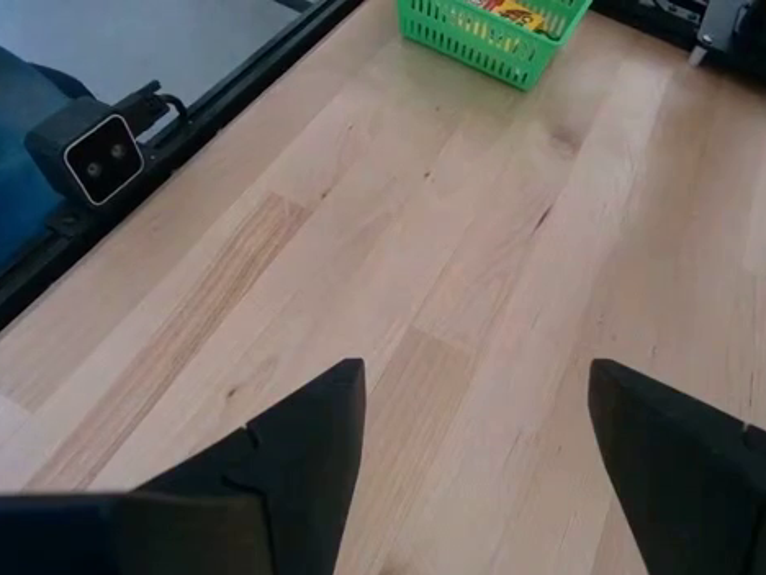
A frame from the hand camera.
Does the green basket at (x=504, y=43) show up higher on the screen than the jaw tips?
Yes.
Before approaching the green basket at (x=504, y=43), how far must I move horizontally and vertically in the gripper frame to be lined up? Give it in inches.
Right 1.7 inches, up 3.6 inches.
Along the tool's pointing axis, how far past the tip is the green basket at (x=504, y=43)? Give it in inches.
14.5 inches.
